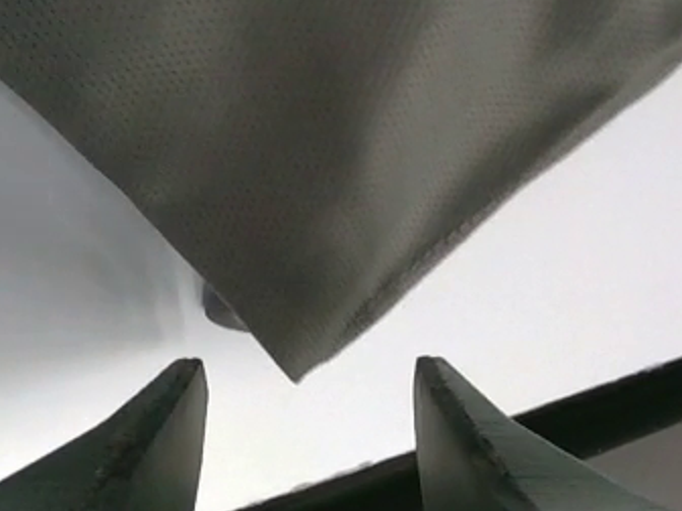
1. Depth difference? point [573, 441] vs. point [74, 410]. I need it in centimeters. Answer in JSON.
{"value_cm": 10.4}
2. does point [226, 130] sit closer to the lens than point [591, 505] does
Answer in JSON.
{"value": false}
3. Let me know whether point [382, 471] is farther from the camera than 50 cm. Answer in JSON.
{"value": false}
